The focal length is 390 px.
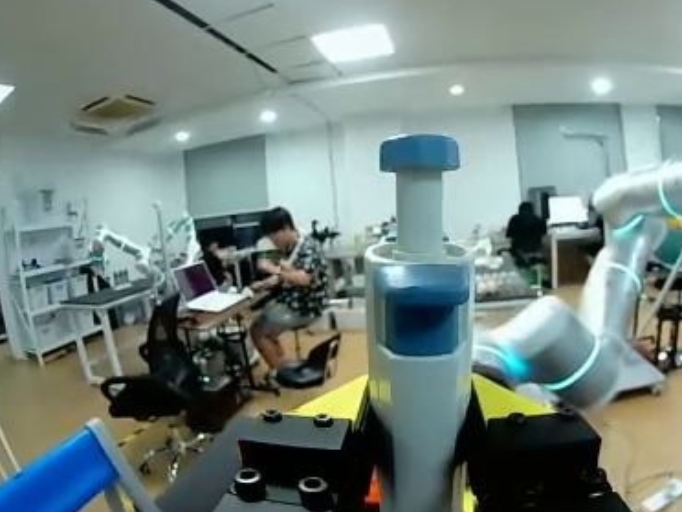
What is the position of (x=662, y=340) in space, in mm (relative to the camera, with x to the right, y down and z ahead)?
(2521, 742, 2285)

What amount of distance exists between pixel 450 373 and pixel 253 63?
3.637m

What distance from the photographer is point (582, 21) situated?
2247 millimetres

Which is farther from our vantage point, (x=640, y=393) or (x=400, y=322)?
(x=640, y=393)

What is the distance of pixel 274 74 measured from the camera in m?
3.522

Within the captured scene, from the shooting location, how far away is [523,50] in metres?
3.048

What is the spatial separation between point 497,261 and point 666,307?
4.321 feet

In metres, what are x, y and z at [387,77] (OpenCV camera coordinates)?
(0.424, -1.805, 3.652)

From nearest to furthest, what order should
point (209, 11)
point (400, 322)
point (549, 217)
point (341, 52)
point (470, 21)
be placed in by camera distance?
1. point (400, 322)
2. point (209, 11)
3. point (470, 21)
4. point (341, 52)
5. point (549, 217)

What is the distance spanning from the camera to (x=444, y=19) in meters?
2.510

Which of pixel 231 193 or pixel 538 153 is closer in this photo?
pixel 538 153

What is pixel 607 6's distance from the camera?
6.308ft

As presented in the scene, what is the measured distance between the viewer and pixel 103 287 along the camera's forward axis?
173.04 inches

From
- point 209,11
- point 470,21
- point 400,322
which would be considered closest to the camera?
point 400,322

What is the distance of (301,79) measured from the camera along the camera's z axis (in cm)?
378.7

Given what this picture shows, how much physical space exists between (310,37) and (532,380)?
3.030 meters

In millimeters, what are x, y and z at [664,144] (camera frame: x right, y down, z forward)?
(4619, -1615, 4032)

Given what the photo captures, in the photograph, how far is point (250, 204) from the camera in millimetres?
5582

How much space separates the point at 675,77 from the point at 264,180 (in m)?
5.612

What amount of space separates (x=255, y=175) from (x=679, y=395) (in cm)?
550.0

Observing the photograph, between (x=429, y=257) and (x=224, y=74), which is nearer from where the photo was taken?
(x=429, y=257)

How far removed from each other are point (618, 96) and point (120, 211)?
7.113 m

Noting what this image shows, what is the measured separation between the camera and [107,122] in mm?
3861
